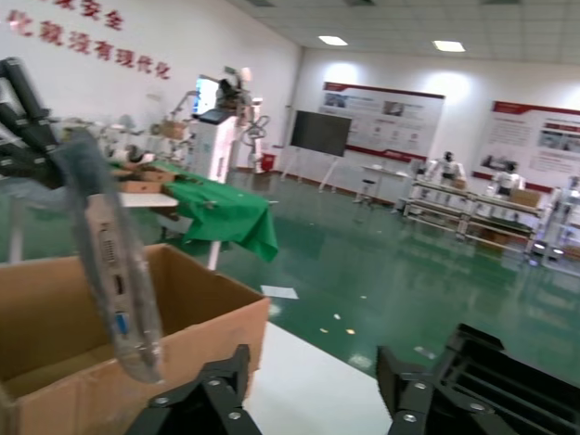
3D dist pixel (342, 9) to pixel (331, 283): 5.2 metres.
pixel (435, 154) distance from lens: 6.4 metres.
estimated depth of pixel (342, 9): 6.2 metres.
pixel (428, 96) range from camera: 6.5 metres.
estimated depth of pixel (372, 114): 7.0 metres.
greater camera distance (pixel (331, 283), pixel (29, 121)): Pixel (331, 283).
